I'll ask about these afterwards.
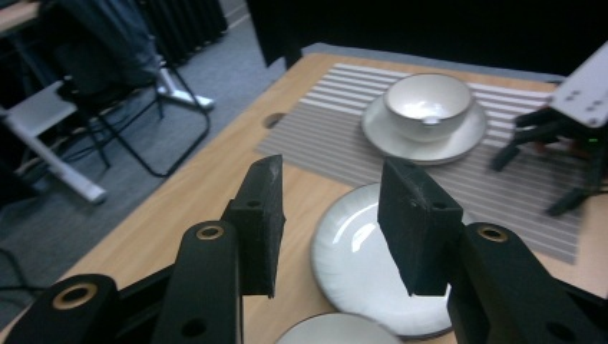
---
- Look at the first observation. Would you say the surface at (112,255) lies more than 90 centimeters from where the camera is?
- no
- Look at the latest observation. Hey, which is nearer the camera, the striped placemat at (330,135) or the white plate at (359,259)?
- the white plate
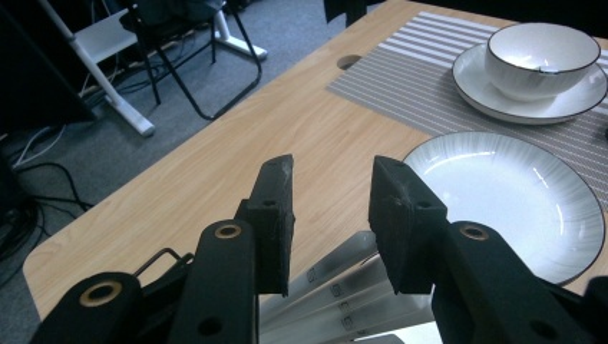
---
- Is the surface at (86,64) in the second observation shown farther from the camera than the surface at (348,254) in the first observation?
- yes
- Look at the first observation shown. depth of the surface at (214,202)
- approx. 47.4 centimeters
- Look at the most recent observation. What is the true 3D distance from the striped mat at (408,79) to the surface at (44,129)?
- approx. 195.3 centimeters
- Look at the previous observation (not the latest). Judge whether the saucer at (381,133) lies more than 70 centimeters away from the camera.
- no
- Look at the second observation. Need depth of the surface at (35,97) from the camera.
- approx. 133.2 centimeters
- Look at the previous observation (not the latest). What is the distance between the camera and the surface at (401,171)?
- approx. 9.2 centimeters
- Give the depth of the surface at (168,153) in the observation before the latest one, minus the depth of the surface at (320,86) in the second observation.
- 107.1 centimeters
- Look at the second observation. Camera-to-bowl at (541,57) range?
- approx. 41.1 centimeters
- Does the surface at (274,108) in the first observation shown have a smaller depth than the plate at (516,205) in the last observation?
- no
